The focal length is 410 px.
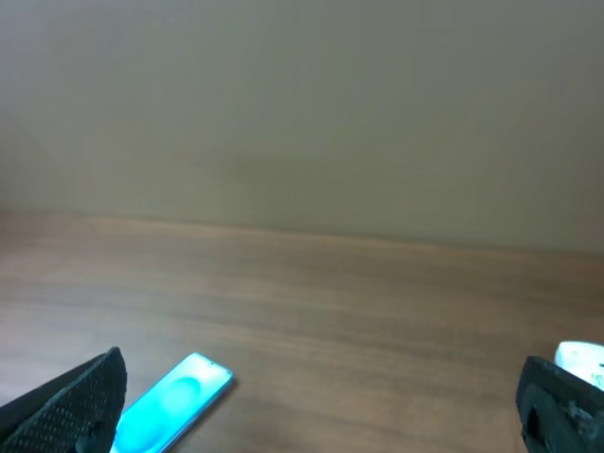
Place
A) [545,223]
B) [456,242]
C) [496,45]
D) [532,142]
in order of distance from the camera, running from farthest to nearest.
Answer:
[456,242] → [545,223] → [532,142] → [496,45]

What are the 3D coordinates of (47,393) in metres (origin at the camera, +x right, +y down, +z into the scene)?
(-0.045, 0.029, 0.073)

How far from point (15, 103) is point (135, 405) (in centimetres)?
61.1

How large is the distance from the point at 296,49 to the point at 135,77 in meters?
0.267

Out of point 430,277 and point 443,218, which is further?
point 443,218

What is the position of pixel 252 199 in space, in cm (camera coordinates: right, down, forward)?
(-8.2, -4.5, 69.3)

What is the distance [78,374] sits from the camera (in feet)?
0.266

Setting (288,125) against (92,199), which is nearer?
(288,125)

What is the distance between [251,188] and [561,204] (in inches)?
18.33

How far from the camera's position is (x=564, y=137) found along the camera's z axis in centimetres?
50.3

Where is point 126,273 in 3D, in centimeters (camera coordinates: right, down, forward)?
(-26.8, 7.2, 63.7)

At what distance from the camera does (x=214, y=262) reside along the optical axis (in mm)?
641

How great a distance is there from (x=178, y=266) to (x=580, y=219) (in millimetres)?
593

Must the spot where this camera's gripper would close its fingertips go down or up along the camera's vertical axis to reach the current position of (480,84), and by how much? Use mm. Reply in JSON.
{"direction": "up", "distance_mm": 214}

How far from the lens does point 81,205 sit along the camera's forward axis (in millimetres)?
819

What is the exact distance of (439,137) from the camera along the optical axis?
551 mm

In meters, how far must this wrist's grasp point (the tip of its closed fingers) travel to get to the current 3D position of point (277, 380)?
0.363

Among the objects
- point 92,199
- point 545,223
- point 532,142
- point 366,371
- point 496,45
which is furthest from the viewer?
point 92,199

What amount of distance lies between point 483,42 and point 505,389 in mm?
394

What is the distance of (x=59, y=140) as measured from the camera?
0.750 m

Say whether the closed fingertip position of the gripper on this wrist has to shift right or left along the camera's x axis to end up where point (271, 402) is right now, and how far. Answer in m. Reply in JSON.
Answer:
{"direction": "left", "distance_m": 0.035}

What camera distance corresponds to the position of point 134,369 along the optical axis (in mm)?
467

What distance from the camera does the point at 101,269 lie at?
655 mm

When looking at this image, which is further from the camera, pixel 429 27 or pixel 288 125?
pixel 288 125

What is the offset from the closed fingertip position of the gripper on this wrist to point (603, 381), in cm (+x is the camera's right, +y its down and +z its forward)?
(24.5, 9.5, 22.9)

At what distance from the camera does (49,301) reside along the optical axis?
0.596m

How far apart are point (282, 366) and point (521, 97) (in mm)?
436
